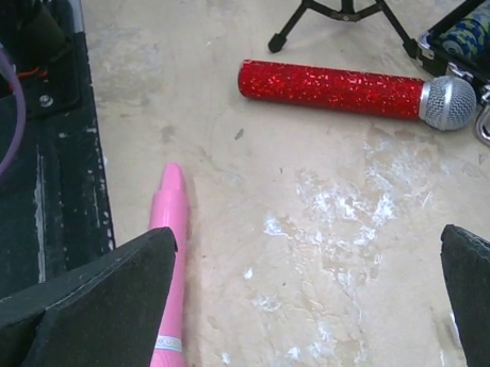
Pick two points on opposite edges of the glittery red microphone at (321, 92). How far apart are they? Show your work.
Actual span ≈ 23.1 cm
Opposite edges: (239, 85), (475, 106)
Span in the image = sqrt((475 - 239)^2 + (106 - 85)^2) = 237 px
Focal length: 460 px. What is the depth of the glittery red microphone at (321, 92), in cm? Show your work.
Depth = focal length * actual span / span in the image = 460 * 23.1 / 237 = 44.8 cm
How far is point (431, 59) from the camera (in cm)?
46.5
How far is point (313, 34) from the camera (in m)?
0.540
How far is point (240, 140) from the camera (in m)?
0.469
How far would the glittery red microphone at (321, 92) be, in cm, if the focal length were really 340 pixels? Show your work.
Depth = focal length * actual span / span in the image = 340 * 23.1 / 237 = 33.1 cm
